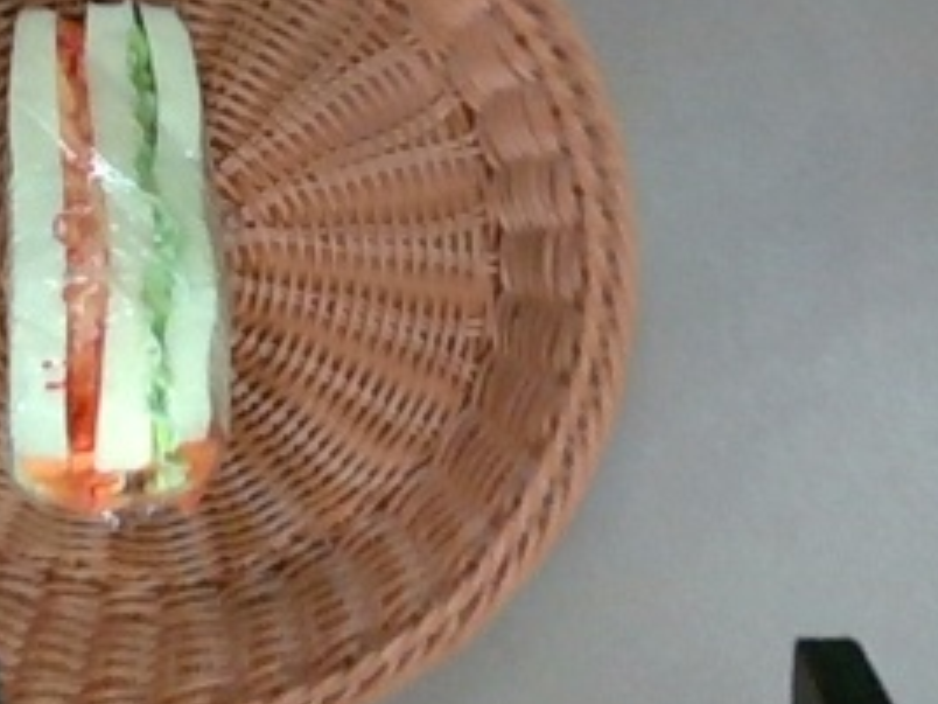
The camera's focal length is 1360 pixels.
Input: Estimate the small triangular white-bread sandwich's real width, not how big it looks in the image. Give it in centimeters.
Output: about 5.4cm
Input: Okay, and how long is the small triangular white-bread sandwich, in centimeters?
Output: about 14.3cm
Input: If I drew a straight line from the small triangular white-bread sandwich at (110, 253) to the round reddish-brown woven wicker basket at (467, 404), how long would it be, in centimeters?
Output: about 12.0cm
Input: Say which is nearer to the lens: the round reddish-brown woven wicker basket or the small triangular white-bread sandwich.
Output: the small triangular white-bread sandwich
